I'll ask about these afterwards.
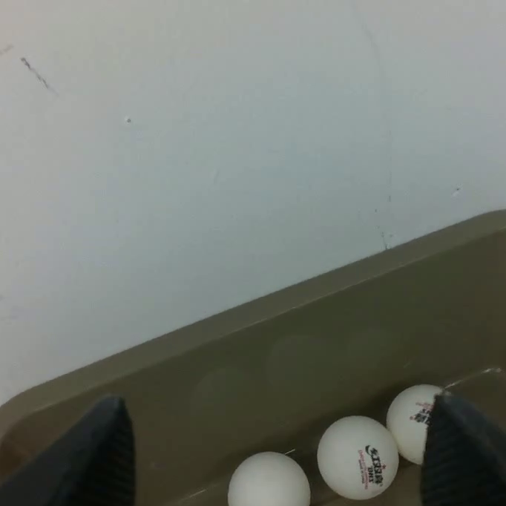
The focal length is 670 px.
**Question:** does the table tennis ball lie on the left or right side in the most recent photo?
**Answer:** right

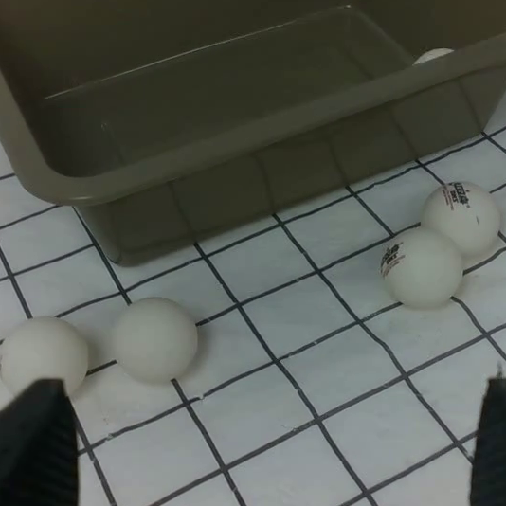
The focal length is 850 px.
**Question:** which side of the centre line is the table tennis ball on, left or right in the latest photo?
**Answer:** right

